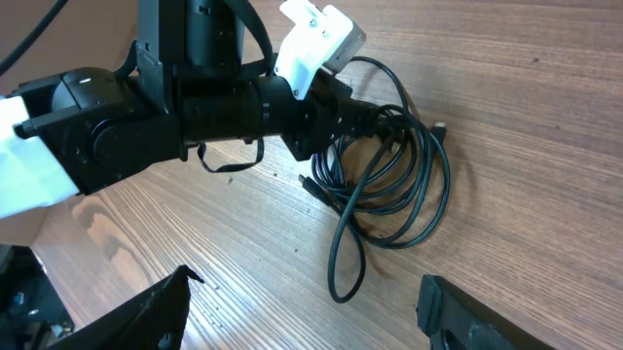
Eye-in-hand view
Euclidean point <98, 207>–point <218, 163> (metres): 0.34
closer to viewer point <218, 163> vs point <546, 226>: point <546, 226>
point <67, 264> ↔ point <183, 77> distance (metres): 0.66
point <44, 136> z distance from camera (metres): 0.18
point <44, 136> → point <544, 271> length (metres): 0.38
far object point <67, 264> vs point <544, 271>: point <67, 264>
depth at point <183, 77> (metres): 0.22
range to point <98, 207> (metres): 0.65
